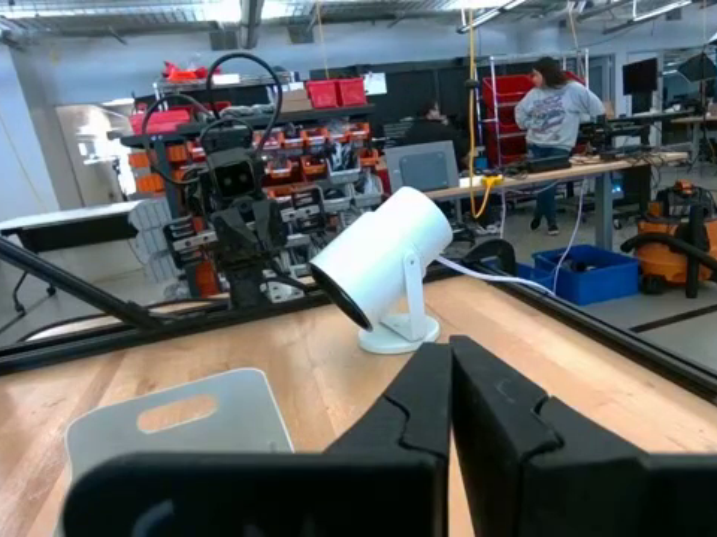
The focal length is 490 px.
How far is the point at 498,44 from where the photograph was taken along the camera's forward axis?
15.695ft

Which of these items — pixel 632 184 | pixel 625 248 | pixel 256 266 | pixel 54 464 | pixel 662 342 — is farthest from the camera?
pixel 632 184

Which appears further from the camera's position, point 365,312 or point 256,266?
point 256,266

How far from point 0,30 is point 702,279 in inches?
220.91

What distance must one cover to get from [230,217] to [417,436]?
0.52 meters

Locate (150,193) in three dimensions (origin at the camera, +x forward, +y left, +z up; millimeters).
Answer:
(2535, 1042, 380)

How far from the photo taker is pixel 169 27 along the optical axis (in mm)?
4519

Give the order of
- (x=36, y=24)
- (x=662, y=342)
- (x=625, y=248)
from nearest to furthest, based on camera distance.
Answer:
(x=662, y=342)
(x=625, y=248)
(x=36, y=24)

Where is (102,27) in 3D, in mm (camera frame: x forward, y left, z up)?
(4444, 2237, 2119)

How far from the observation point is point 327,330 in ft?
2.16

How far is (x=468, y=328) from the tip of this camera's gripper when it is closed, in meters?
0.50

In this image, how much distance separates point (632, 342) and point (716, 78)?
547.3 centimetres

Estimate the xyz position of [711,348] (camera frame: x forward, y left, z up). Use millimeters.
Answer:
(1896, -1482, -336)

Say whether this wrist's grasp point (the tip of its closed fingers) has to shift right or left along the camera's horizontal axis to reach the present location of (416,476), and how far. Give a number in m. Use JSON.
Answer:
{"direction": "left", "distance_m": 0.016}

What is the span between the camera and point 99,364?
66.3 cm

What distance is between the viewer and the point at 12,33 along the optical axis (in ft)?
14.61

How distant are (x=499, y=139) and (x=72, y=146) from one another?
3.92 meters

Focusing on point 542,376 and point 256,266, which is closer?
point 542,376

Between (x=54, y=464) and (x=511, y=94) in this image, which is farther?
(x=511, y=94)

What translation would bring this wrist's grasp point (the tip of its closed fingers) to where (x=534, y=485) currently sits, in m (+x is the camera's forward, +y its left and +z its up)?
(-0.053, 0.000, -0.006)

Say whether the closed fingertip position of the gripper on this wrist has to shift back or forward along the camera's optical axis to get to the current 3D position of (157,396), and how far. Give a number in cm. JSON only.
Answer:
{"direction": "forward", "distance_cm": 27.2}

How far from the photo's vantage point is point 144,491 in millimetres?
38

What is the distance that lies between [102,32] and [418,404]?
5.51 m

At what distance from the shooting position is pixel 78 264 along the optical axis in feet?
12.04

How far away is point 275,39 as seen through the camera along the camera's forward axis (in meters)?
4.58

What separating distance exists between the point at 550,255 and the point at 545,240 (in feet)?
2.07

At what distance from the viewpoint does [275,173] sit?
7.249 ft
